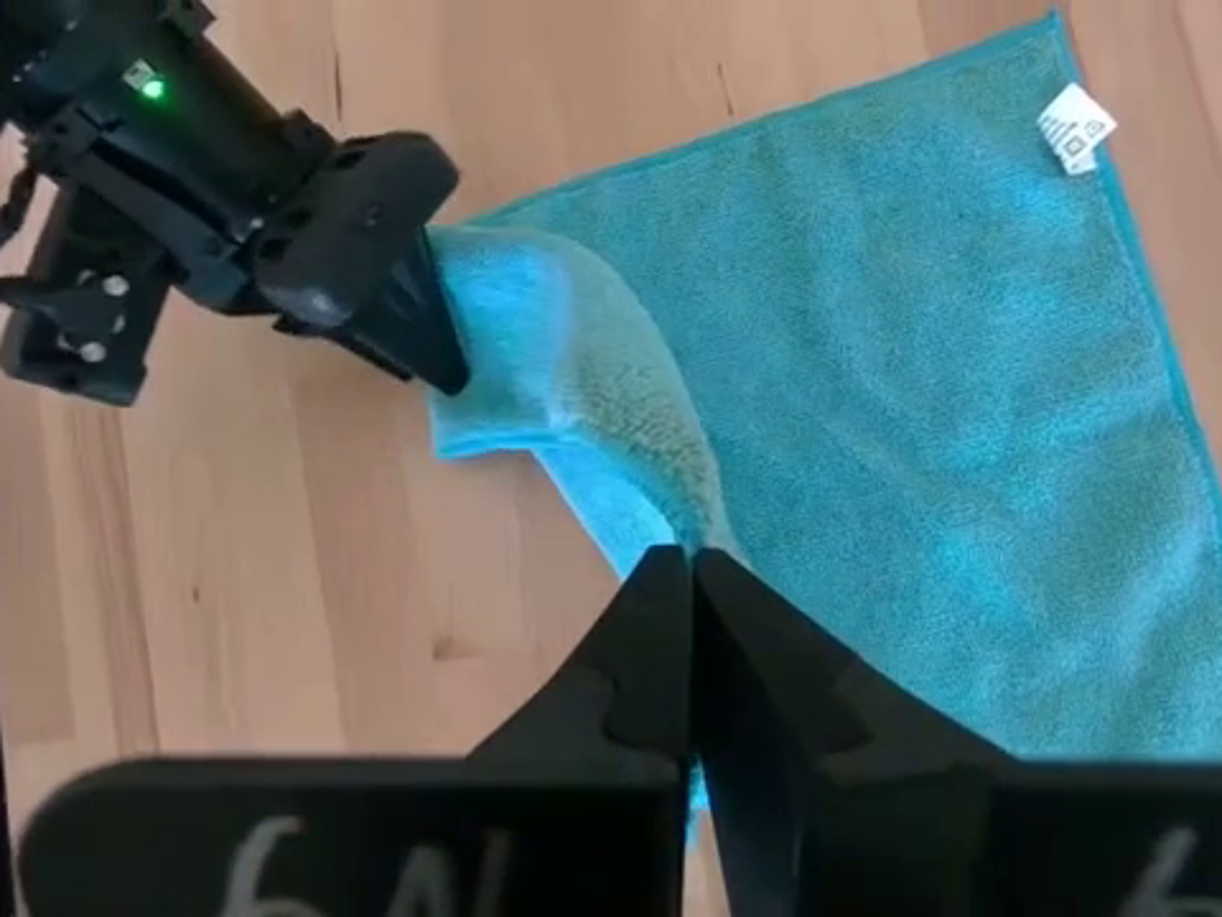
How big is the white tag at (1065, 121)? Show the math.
Physical size ≈ 2.3 cm
Endpoints: (1048, 104), (1095, 151)
Size in the image = √((1095 − 1048)² + (151 − 104)²) = 66 px
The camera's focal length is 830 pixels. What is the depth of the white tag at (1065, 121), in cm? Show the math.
Depth = focal length × physical size / size in the image = 830 × 2.3 / 66 = 28.9 cm
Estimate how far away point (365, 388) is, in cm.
35.9
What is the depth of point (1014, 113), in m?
0.30
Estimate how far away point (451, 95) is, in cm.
35.7
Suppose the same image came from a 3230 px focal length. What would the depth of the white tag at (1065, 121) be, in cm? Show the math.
Depth = focal length × physical size / size in the image = 3230 × 2.3 / 66 = 112.6 cm
